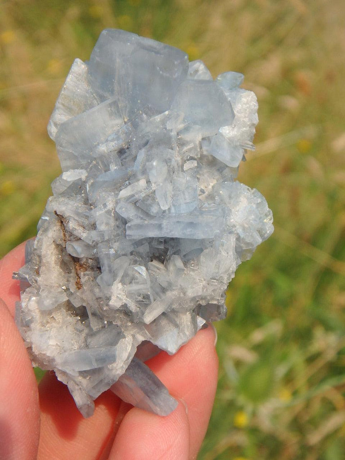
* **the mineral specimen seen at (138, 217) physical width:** 4.4 centimeters.
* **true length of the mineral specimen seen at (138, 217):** 7.9 centimeters.
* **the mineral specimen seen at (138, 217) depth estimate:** 14.1 centimeters.
